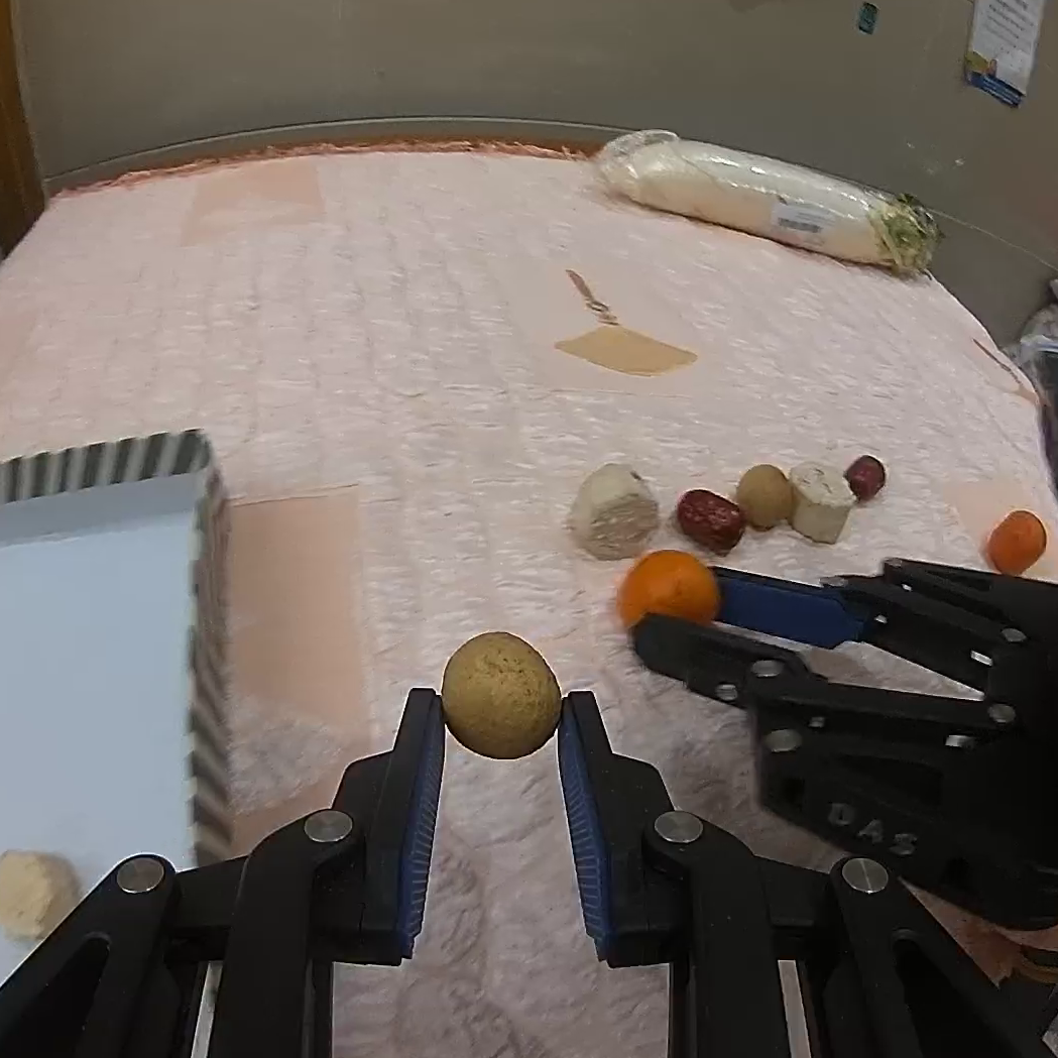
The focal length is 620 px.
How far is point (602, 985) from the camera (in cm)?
13.7
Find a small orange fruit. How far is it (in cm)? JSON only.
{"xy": [665, 582], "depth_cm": 18.6}
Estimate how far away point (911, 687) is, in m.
0.200
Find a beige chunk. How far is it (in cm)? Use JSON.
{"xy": [31, 892], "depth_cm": 11.3}
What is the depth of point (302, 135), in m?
0.542
